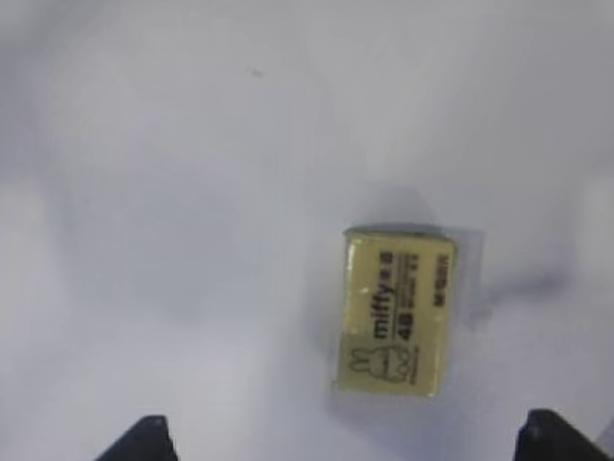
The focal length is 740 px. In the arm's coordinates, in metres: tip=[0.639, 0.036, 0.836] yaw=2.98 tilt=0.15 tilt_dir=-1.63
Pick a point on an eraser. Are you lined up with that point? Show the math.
Eraser: pixel (392, 309)
Spot straight below the gripper: (341, 365)
Offset right in the image: about 0.010 m
Offset up in the image: about 0.012 m
Image right, in the arm's axes = (cos(yaw), sin(yaw)) = (cos(2.98), sin(2.98)) = (-0.987, 0.161)
Image up, in the arm's axes = (-sin(yaw), cos(yaw)) = (-0.161, -0.987)
Move = offset right * image right + offset up * image up = 0.010 * (-0.987, 0.161) + 0.012 * (-0.161, -0.987) = (-0.012, -0.010) m
New position = tip + move = (0.639, 0.036) + (-0.012, -0.010) = (0.627, 0.026) m
Length of the move = sqrt((-0.012)^2 + (-0.010)^2) = 0.016 m
Lined up (within 0.02 m)? 0.016 < 0.02, so yes
